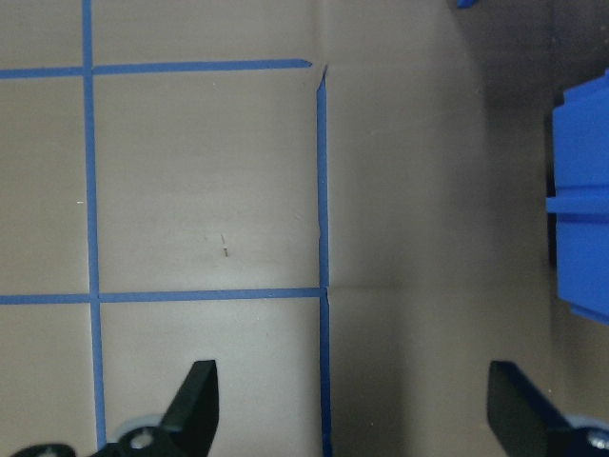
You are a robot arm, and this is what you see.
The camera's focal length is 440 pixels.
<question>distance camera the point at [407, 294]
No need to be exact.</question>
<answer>50 cm.</answer>
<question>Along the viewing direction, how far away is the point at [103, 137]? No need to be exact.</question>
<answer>50 cm.</answer>
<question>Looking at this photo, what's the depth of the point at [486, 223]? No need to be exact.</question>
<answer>50 cm.</answer>
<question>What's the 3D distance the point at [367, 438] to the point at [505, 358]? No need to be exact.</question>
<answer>18 cm.</answer>
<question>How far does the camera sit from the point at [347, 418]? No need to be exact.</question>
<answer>51 cm.</answer>
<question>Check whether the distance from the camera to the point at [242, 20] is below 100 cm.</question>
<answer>Yes.</answer>
